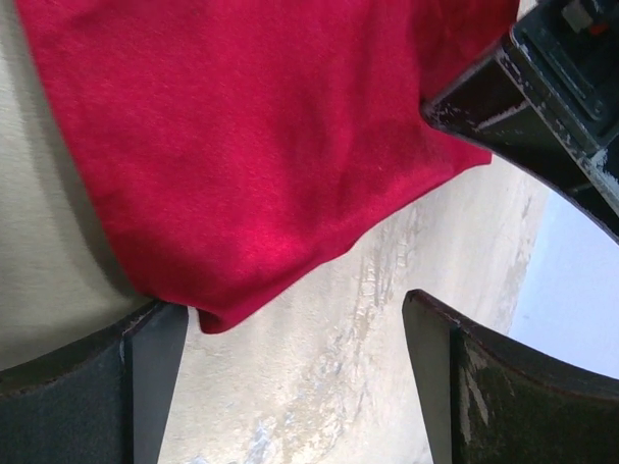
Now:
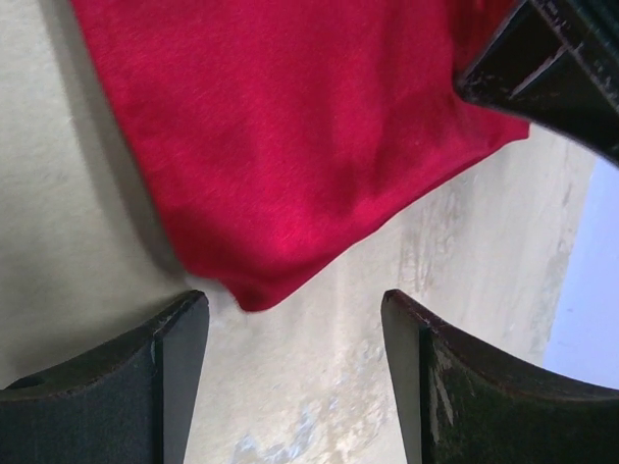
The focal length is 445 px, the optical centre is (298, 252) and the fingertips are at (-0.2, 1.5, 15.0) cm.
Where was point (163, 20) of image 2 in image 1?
[123, 40]
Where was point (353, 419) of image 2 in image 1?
[309, 433]
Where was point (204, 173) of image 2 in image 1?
[159, 196]
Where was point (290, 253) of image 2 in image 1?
[254, 271]
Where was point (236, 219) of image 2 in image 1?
[194, 241]
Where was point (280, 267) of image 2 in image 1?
[244, 285]
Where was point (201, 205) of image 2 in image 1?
[156, 227]
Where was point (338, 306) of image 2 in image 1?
[295, 323]
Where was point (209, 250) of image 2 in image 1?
[163, 271]
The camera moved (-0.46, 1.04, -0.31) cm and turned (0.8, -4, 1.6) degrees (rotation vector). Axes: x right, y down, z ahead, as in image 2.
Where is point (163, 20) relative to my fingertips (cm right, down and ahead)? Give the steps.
Match in image 1: (123, 40)
Lens distortion: small
Corrected for the turn = (123, 40) rotated by (-0.8, 4, -1.6) degrees = (153, 57)
Disparity in y = 57 - 20 = 37 px
Pixels from centre = 57 - 252 = -195 px
Depth = (focal length * move down - pixels from centre * move ahead) / disparity = (445 * 1.04 - (-195) * (-0.31)) / 37 = (462.8 - 60.45) / 37 = 402.35 / 37 = 10.9 cm
Right of the camera = (x - centre x) * depth / focal length = (163 - 298) * 10.9 / 445 = -3.3 cm
Down from the camera = (y - centre y) * depth / focal length = (20 - 252) * 10.9 / 445 = -5.7 cm
Offset = (right, down, depth) - fingertips = (-3.3, -5.7, 10.9) - (-0.2, 1.5, 15.0) = (-3.1, -7.2, -4.1) cm
Would the fingertips close on that exact spot? no
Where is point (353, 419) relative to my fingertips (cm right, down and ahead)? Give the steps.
Match in image 1: (309, 433)
Lens distortion: small
Corrected for the turn = (309, 433) rotated by (-0.8, 4, -1.6) degrees = (346, 440)
Disparity in y = 440 - 419 = 21 px
Pixels from centre = 440 - 252 = 188 px
Depth = (focal length * move down - pixels from centre * move ahead) / disparity = (445 * 1.04 - 188 * (-0.31)) / 21 = (462.8 - (-58.28)) / 21 = 521.08 / 21 = 24.8 cm
Right of the camera = (x - centre x) * depth / focal length = (353 - 298) * 24.8 / 445 = 3.1 cm
Down from the camera = (y - centre y) * depth / focal length = (419 - 252) * 24.8 / 445 = 9.3 cm
Offset = (right, down, depth) - fingertips = (3.1, 9.3, 24.8) - (-0.2, 1.5, 15.0) = (3.3, 7.8, 9.8) cm
Would the fingertips close on that exact spot? no
